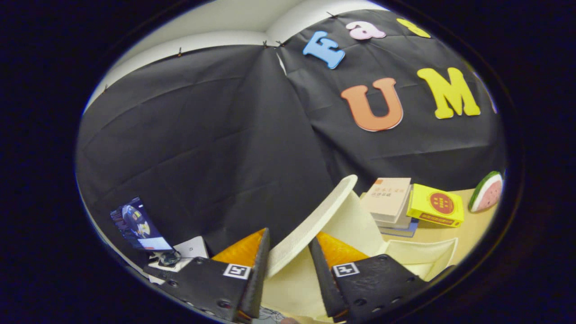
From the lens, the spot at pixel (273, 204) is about 816mm away.
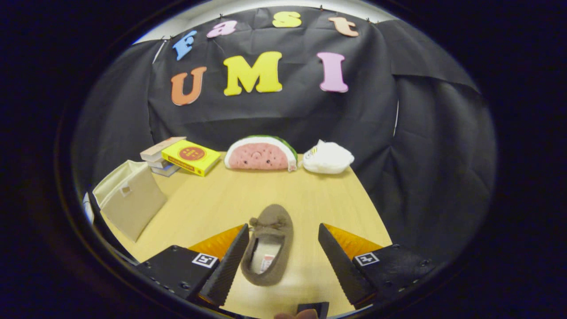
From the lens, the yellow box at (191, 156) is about 553mm away.
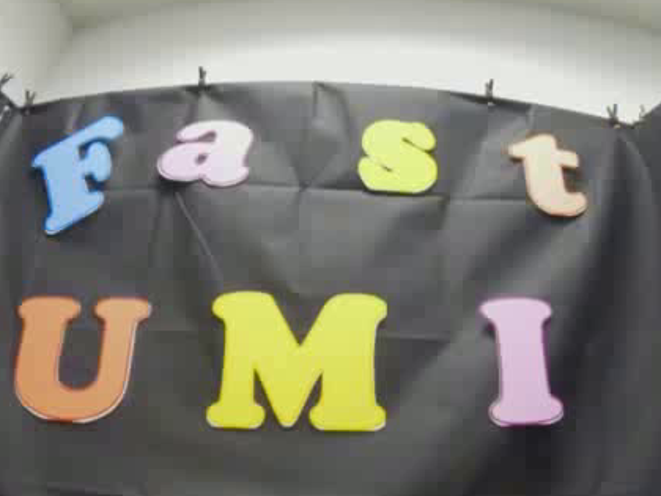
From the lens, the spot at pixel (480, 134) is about 1283mm away.
